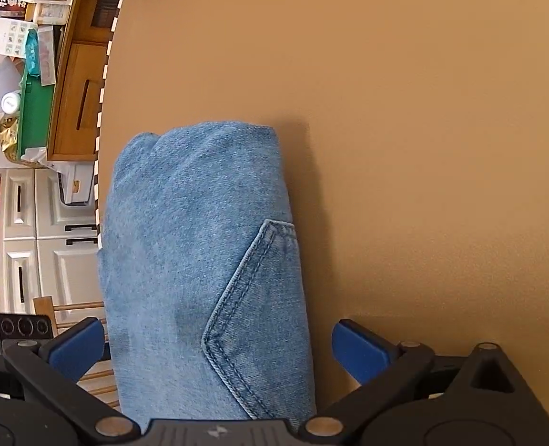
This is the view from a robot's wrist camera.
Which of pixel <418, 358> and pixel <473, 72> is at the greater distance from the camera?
pixel <473, 72>
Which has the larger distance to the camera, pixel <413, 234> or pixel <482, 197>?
pixel <413, 234>
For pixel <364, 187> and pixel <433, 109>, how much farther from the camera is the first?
2.7 cm
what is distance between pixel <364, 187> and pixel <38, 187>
150.2 cm
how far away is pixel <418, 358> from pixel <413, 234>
5.6 cm
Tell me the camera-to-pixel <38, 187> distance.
124.1 cm
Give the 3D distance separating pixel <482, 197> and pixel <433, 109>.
3.8 cm
